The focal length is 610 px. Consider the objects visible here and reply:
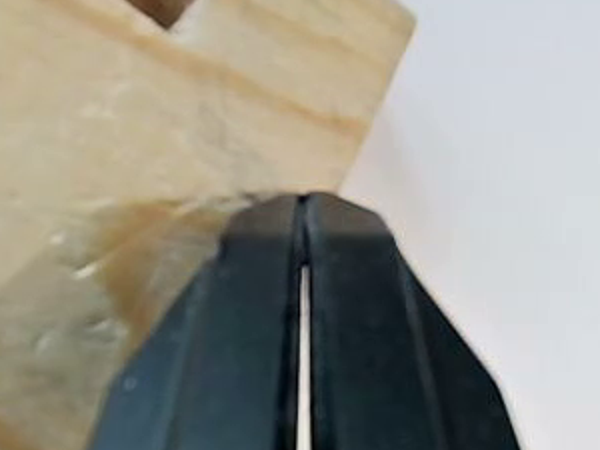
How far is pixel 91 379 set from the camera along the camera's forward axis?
83 mm

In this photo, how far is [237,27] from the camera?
0.342 feet

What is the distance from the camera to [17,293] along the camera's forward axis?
0.080 m

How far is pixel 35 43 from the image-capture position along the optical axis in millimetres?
88

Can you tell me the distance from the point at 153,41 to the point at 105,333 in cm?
4.7

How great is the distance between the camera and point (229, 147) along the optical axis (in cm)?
10.0

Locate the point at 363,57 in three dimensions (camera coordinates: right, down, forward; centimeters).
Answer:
(1.2, -3.3, 11.6)

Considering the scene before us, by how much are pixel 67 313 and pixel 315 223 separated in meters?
0.037

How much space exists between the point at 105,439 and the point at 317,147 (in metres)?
0.062

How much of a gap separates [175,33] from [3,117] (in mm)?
31

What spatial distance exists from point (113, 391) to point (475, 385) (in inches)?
1.55

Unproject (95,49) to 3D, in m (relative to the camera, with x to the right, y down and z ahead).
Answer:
(-0.032, -0.027, 0.092)

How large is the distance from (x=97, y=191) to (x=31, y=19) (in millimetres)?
28

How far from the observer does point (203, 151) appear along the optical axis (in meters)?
0.098

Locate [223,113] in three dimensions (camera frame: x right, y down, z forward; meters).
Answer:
(-0.013, -0.019, 0.101)

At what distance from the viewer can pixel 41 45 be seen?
0.088 m

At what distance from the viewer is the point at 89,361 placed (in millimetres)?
83

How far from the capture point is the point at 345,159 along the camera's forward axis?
0.112 meters
